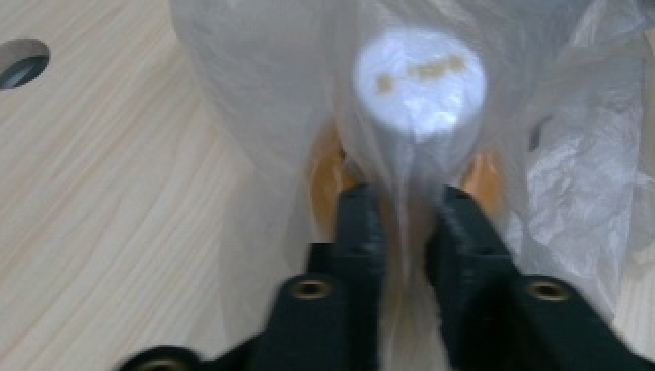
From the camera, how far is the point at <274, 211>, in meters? Around 0.264 m.
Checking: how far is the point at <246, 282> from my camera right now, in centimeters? 24.5 cm from the camera.
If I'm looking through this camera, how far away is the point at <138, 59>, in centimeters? 33.0 cm.
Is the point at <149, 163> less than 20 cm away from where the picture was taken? no
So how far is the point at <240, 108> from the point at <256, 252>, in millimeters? 91 mm or so.
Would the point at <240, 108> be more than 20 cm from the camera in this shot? yes
